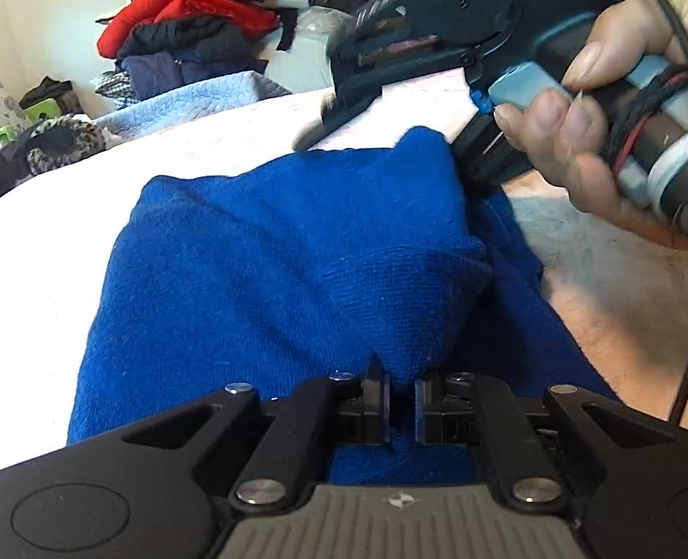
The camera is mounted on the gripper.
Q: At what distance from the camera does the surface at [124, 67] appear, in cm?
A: approximately 146.3 centimetres
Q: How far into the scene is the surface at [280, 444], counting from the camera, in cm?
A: approximately 7.6 centimetres
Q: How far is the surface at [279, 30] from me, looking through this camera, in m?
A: approximately 1.654 metres
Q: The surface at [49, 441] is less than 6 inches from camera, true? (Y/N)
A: N
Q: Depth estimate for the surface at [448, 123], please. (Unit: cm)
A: approximately 38.6 centimetres
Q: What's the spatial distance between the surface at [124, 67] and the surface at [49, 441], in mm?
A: approximately 1664 millimetres
